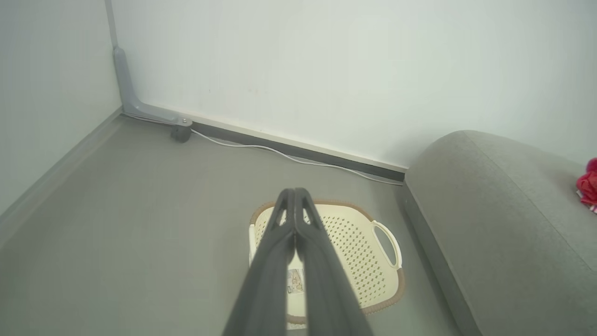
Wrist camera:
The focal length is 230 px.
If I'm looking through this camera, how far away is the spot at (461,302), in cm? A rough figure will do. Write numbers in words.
Fifty-two centimetres
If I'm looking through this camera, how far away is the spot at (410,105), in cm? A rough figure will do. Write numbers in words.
Seventy-seven centimetres
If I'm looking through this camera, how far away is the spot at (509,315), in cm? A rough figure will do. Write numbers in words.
Forty-one centimetres
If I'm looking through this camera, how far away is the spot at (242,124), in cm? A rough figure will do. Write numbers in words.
Eighty-two centimetres
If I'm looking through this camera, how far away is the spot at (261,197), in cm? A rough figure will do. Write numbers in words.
Seventy-one centimetres
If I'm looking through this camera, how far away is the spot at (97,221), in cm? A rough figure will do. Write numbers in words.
Fifty-one centimetres
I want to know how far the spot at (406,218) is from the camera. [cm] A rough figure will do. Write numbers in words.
Eighty-three centimetres
